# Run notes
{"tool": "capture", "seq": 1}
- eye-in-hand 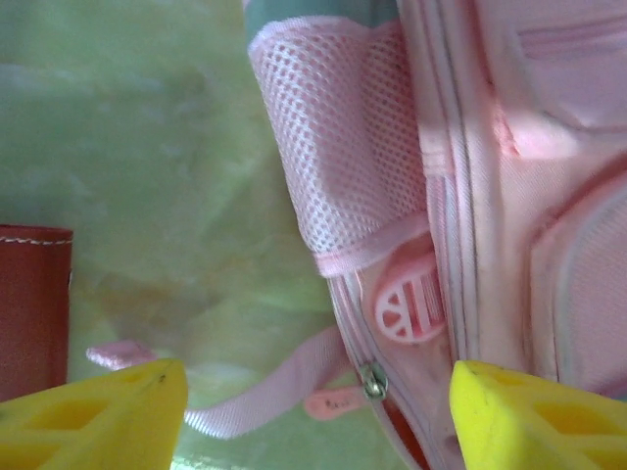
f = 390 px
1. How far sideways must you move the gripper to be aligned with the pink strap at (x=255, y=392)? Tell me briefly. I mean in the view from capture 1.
Looks like 2.4 cm left.
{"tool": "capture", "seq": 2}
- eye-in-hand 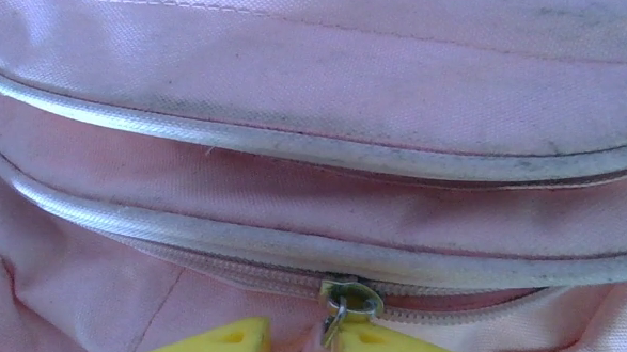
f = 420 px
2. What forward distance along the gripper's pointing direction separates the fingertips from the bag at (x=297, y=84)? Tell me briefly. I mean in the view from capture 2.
Estimated 1.4 cm.
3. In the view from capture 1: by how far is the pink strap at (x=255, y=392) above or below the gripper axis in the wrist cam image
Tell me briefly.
Roughly 5.3 cm down.
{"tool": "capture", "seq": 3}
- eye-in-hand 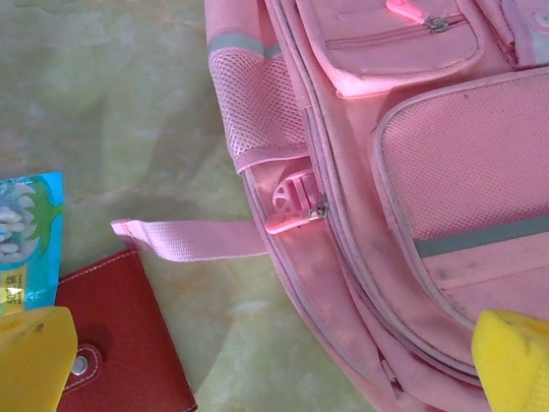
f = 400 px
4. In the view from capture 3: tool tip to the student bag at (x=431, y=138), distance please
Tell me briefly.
Around 17.3 cm, I'd say.
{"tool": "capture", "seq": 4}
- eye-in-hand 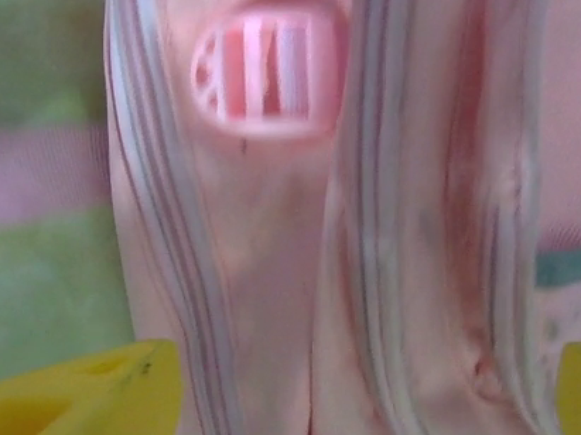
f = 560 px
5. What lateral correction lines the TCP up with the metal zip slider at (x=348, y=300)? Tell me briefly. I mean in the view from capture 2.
Looks like 1.0 cm right.
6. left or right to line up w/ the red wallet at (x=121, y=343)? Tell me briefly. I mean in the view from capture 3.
Pretty sure it's left.
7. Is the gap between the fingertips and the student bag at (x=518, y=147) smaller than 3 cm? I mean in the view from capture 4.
no
